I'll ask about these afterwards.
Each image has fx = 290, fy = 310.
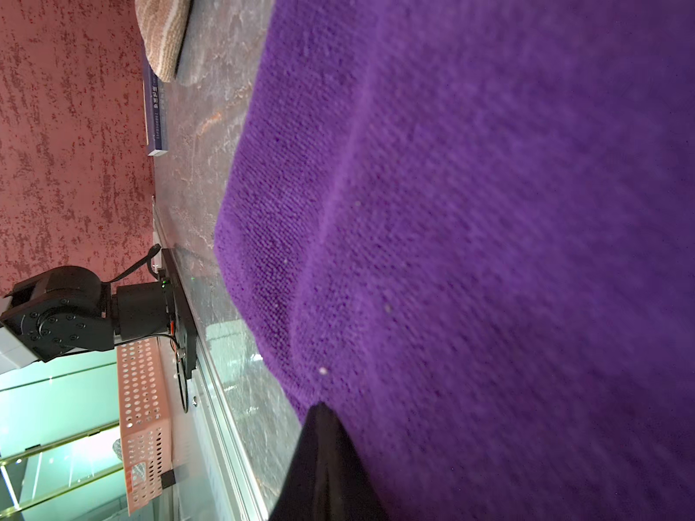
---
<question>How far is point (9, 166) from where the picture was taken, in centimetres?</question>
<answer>Roughly 43.4cm.</answer>
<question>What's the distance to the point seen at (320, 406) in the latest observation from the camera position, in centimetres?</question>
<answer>Roughly 8.6cm.</answer>
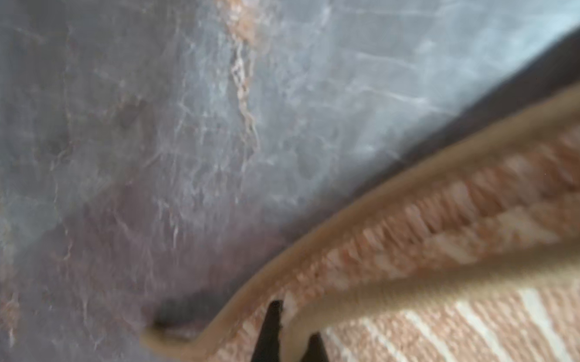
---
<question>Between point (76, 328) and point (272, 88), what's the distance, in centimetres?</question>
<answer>Roughly 13.6cm.</answer>
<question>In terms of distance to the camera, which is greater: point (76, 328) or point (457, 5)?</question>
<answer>Point (76, 328).</answer>
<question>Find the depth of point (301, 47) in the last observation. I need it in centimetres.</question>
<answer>Roughly 7.0cm.</answer>
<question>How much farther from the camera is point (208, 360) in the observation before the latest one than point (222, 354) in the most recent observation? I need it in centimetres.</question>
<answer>14.1cm.</answer>
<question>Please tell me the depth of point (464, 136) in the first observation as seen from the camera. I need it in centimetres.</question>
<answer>Roughly 5.4cm.</answer>
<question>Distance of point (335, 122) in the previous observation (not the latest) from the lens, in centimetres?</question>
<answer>Roughly 7.3cm.</answer>
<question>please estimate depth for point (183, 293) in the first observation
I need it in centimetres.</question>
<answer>Roughly 33.9cm.</answer>
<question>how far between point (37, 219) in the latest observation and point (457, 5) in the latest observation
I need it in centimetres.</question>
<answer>Roughly 15.0cm.</answer>
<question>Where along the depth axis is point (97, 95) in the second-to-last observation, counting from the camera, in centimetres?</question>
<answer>Roughly 46.7cm.</answer>
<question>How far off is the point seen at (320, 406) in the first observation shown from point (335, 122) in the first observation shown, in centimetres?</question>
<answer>Roughly 7.4cm.</answer>
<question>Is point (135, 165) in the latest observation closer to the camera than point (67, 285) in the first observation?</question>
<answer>Yes.</answer>
